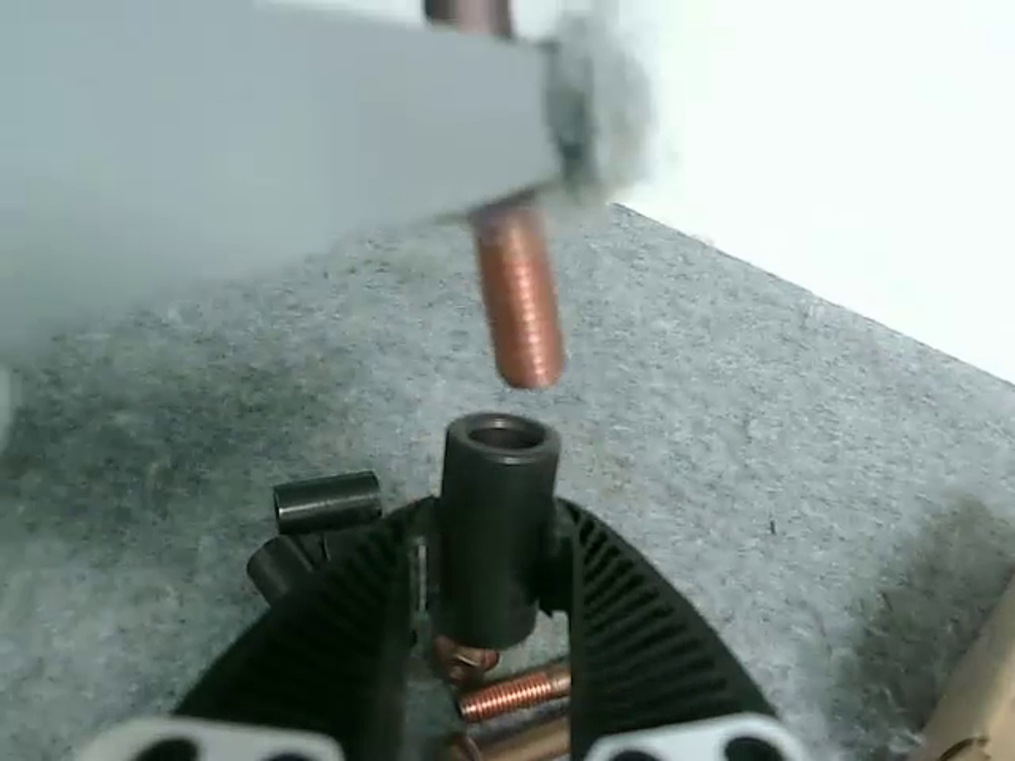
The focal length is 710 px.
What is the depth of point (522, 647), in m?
0.223
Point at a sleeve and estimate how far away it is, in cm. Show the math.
Location: (500, 478)
Edge pixels: (486, 648), (506, 414)
Size in the image = sqrt((506 - 486)^2 + (648 - 414)^2) = 235 px
True size: about 4.1 cm
Depth = focal length * true size / size in the image = 710 * 4.1 / 235 = 12.4 cm
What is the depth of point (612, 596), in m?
0.100
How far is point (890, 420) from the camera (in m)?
0.357
